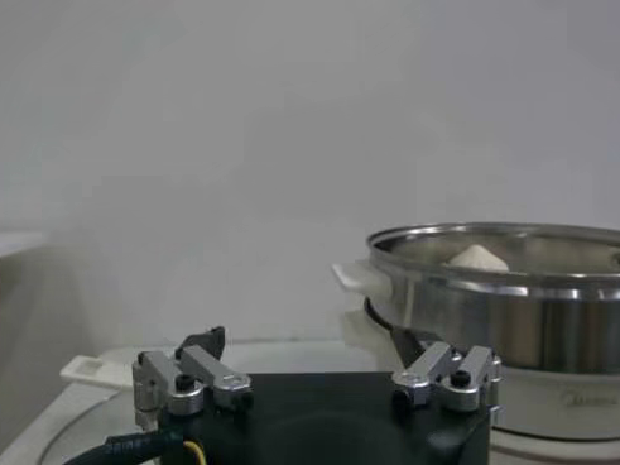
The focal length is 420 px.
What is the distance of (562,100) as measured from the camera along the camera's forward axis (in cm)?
69.7

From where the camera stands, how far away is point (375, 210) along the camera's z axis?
2.327 ft

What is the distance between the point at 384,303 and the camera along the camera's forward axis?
39.0cm

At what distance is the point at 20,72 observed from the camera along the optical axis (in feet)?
2.088

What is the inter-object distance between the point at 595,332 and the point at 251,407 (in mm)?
260

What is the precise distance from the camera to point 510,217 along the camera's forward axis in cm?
72.5

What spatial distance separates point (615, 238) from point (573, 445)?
26.2cm

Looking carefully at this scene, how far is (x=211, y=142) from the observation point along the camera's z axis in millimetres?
674

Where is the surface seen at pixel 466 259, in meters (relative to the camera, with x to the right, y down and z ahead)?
(0.176, 0.031, 0.480)

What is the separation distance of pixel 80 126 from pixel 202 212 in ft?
0.791

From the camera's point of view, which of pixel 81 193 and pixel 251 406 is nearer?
pixel 251 406

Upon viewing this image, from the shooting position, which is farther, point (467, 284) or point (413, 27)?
point (413, 27)

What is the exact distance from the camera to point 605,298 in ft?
0.973

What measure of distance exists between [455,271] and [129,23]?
612mm

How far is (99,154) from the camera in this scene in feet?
2.181

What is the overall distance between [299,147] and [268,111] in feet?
0.248

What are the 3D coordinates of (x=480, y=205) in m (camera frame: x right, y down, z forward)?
(0.285, -0.045, 0.718)

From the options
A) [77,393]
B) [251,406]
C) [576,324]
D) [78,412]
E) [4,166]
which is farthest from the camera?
[4,166]

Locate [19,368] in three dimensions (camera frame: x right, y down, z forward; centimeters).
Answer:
(-52.9, 24.7, 71.7)

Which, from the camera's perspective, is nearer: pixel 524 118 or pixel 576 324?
pixel 576 324

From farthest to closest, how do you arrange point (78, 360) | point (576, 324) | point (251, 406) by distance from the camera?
point (78, 360), point (576, 324), point (251, 406)

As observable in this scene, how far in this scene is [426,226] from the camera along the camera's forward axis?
0.535 m

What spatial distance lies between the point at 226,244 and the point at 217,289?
0.082 meters
